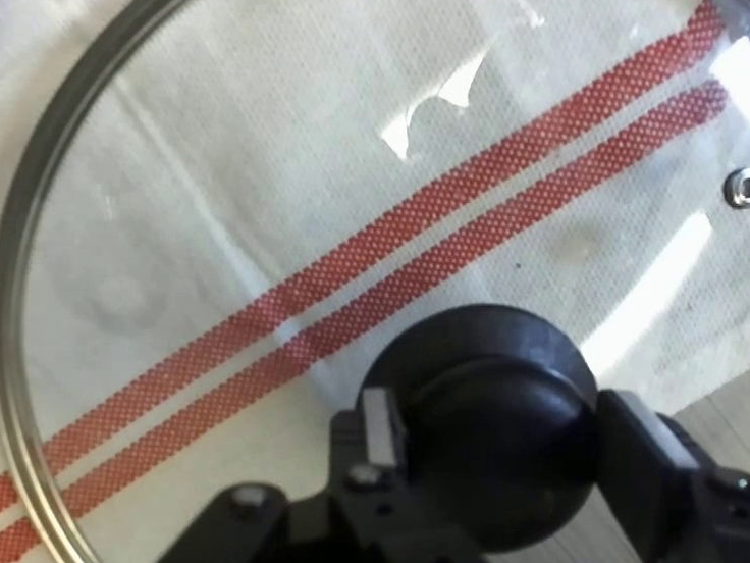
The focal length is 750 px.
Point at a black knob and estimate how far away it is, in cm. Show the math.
Location: (500, 456)
Endpoints: (443, 311), (552, 534)
Size in the image = √((552 − 443)² + (534 − 311)²) = 248 px
Physical size ≈ 5.9 cm
Distance from the camera = focal length × physical size / size in the image = 750 × 5.9 / 248 = 17.8 cm
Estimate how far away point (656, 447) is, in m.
0.139
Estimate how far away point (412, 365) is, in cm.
17.9
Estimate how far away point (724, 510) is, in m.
0.117
